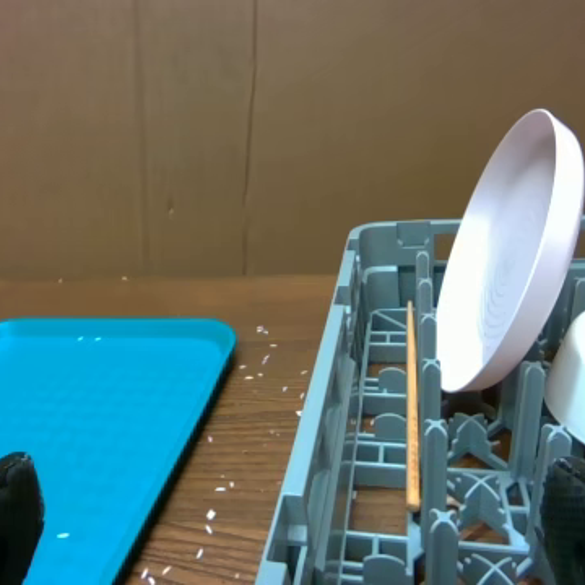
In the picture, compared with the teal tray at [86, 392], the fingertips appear lower.
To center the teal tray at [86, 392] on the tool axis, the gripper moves 7.0 inches to the left and 7.8 inches down.
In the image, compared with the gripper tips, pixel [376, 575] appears lower.
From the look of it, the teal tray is 17.9 inches from the camera.
